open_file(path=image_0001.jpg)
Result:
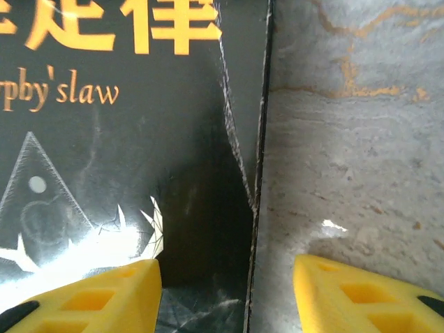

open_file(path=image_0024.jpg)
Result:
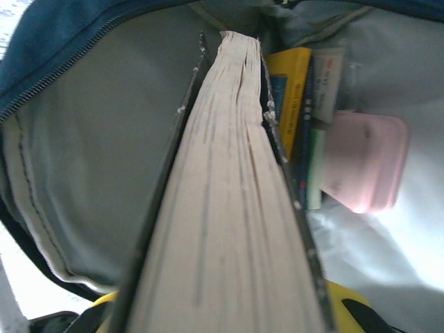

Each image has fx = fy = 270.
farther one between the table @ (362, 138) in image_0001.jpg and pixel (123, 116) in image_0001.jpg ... pixel (123, 116) in image_0001.jpg
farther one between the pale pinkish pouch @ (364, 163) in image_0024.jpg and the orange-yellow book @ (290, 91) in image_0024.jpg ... orange-yellow book
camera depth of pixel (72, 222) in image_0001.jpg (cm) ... 10
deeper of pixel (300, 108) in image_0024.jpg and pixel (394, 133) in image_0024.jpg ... pixel (300, 108) in image_0024.jpg
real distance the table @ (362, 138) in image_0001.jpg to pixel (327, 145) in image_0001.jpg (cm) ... 1
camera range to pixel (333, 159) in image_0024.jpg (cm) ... 29
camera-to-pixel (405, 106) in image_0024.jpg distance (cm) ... 25
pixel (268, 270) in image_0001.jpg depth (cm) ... 11
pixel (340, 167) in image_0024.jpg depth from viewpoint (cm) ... 28
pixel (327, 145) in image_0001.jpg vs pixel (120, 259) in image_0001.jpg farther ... pixel (120, 259) in image_0001.jpg
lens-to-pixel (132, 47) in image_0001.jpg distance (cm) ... 9
